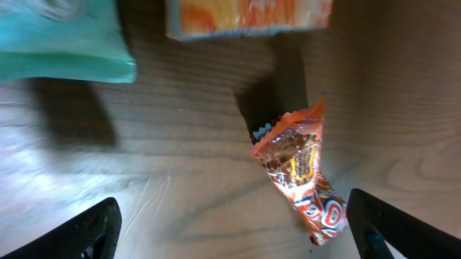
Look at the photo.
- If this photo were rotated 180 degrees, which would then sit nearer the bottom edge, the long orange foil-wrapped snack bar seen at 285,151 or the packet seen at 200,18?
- The packet
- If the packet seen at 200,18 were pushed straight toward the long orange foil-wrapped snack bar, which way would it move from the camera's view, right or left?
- Right
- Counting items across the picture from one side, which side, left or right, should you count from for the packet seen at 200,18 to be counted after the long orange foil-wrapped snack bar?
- Right
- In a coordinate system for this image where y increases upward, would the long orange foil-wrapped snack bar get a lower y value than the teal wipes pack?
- Yes
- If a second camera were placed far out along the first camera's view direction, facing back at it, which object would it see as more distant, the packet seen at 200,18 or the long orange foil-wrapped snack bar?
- The packet
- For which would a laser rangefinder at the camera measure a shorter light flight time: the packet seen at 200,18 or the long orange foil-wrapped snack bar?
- The packet
